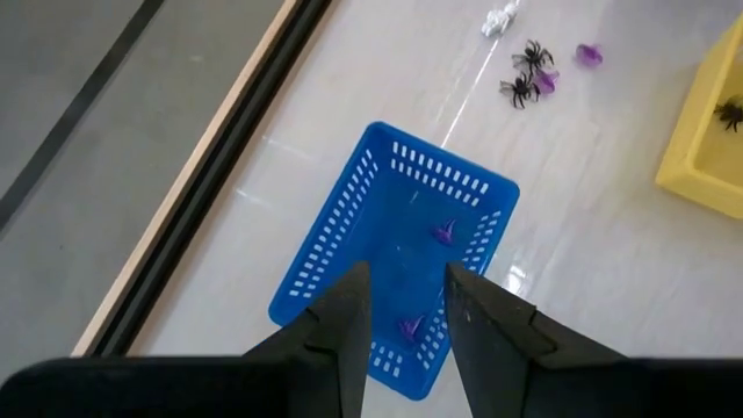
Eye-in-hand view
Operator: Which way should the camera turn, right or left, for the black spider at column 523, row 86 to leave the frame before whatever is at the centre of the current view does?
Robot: left
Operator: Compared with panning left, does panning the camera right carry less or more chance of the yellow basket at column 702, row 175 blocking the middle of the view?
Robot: more
